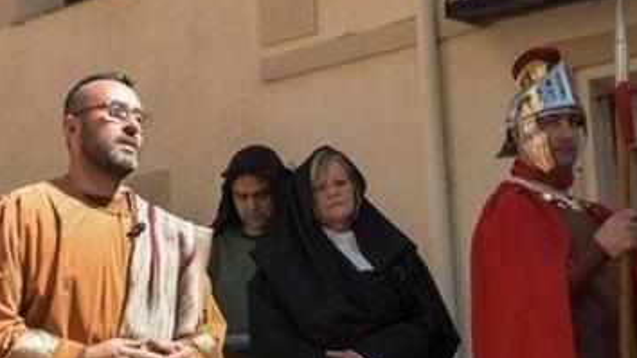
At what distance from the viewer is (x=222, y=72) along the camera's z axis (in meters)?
6.90

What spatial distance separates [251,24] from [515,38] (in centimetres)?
157

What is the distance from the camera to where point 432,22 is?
19.8 ft

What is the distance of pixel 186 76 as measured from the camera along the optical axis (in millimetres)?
7069

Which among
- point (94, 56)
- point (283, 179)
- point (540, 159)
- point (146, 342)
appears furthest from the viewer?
point (94, 56)

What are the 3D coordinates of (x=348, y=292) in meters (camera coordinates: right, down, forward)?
(0.11, 0.40, 4.78)

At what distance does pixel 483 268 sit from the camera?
4453 millimetres

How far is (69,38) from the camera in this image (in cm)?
768

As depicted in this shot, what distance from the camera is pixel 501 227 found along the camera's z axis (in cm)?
440

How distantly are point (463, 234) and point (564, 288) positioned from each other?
1733 millimetres

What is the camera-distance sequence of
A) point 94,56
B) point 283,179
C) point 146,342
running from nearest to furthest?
point 146,342
point 283,179
point 94,56

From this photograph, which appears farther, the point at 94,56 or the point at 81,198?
the point at 94,56

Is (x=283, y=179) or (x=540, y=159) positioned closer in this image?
(x=540, y=159)

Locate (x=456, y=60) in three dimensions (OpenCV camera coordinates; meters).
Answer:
(0.62, -0.53, 6.01)

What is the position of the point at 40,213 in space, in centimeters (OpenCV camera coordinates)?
(-77, 9, 368)

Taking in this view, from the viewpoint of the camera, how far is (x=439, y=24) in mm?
6046

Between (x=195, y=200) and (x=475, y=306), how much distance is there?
2731mm

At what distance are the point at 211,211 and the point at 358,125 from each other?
100 cm

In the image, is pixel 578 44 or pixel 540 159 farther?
pixel 578 44

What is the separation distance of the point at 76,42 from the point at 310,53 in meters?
1.78

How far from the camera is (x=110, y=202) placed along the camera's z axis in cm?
385

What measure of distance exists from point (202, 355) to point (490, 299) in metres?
1.08

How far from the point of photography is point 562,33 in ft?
18.6
